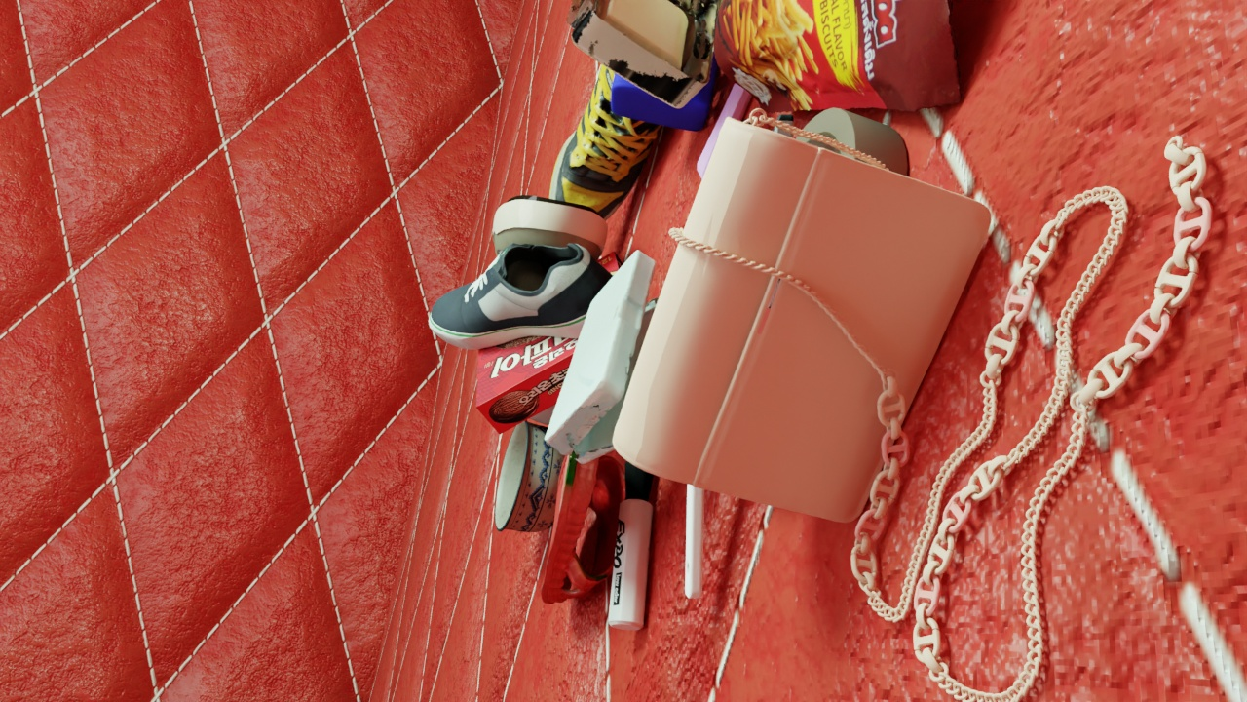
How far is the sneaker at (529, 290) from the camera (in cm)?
80.2
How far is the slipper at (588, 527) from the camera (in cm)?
70.1
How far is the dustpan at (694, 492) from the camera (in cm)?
51.5
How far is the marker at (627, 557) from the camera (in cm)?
64.3
